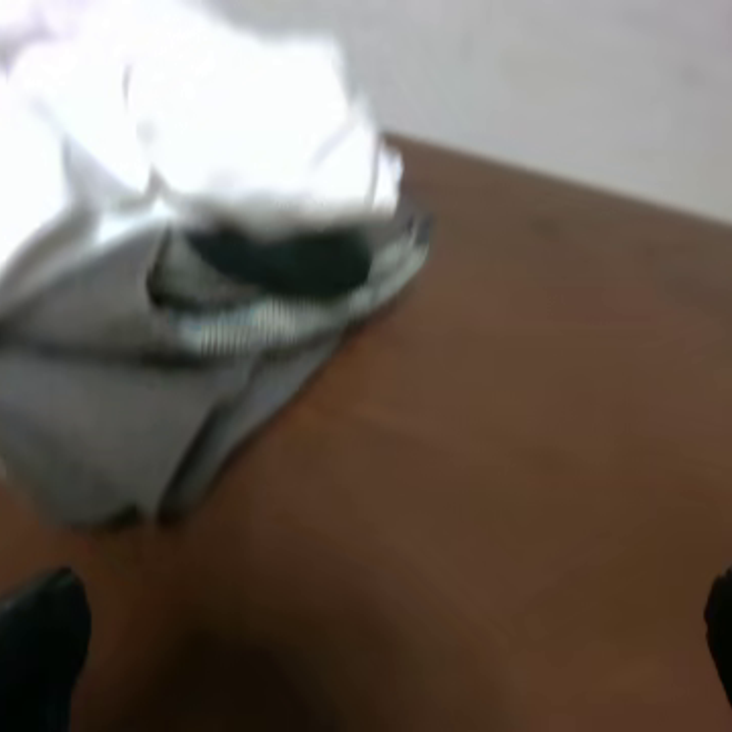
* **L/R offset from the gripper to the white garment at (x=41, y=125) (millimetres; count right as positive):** -100
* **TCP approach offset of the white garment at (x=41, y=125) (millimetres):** 123
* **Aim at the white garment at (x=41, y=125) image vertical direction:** up
